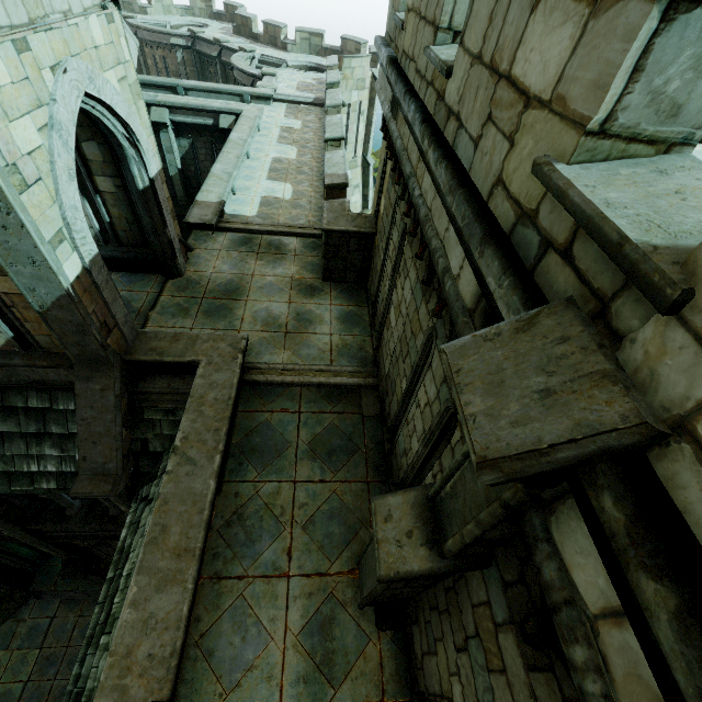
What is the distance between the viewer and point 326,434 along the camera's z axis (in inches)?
248

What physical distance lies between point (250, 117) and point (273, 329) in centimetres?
1310

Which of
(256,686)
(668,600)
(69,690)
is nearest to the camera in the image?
(668,600)

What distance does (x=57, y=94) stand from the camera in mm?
4324

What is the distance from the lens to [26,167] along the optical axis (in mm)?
4000

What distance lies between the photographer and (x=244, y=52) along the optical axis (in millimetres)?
25266

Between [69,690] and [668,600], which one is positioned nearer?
[668,600]

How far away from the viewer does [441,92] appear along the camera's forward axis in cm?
327

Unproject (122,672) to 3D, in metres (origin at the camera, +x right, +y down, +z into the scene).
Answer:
(-2.33, 3.28, 3.57)

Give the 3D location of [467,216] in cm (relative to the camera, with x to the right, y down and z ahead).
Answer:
(75, -86, 225)

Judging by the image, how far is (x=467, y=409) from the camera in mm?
1422

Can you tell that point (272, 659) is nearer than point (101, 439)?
Yes

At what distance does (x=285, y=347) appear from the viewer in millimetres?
7480

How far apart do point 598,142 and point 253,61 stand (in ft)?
107

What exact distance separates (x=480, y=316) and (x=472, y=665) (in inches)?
107

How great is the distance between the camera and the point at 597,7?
144 cm

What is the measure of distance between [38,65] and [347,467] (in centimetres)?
668

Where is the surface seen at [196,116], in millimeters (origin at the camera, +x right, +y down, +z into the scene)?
(-7341, -11155, 16719)

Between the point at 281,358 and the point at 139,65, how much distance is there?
130 ft

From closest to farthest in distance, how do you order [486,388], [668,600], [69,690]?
[668,600]
[486,388]
[69,690]

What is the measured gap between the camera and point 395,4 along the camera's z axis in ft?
18.9

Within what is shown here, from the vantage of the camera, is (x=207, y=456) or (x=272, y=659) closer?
(x=272, y=659)

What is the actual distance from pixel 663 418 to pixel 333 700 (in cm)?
501
